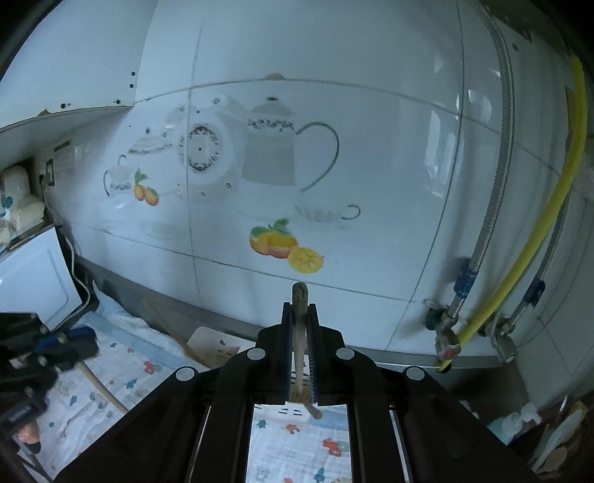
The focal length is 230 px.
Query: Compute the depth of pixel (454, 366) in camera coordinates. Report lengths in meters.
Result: 0.296 m.
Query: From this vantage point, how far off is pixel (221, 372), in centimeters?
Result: 6.8 cm.
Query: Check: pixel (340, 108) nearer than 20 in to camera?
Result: Yes.
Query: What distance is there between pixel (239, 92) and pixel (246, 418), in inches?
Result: 11.4 in.
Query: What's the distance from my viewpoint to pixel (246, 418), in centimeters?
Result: 5.3 cm.
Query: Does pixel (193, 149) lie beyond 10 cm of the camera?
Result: Yes.
